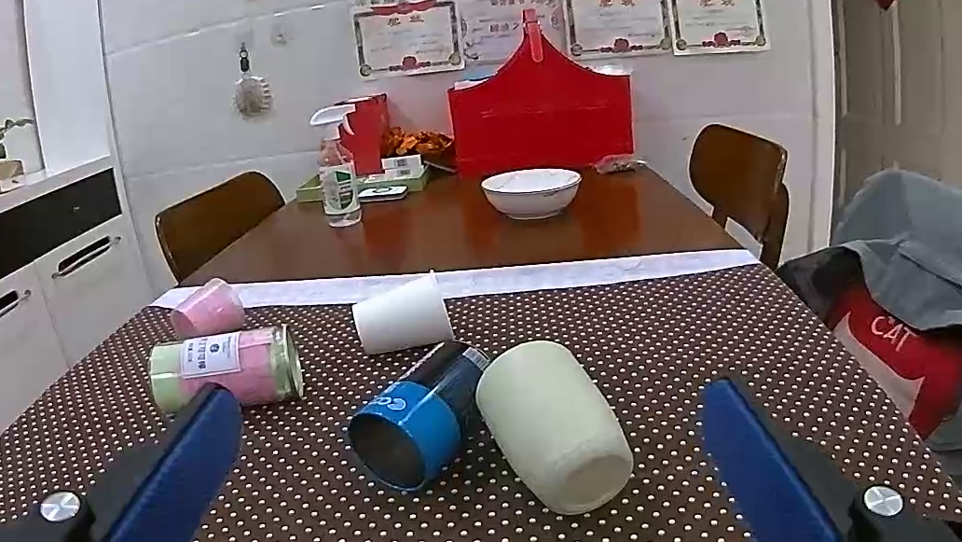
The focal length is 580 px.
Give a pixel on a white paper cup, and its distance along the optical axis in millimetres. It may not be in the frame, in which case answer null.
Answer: (403, 315), 539mm
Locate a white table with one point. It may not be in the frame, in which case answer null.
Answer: null
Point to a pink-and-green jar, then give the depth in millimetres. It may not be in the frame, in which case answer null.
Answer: (228, 367), 447mm
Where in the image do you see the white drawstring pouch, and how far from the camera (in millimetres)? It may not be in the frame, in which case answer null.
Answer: null
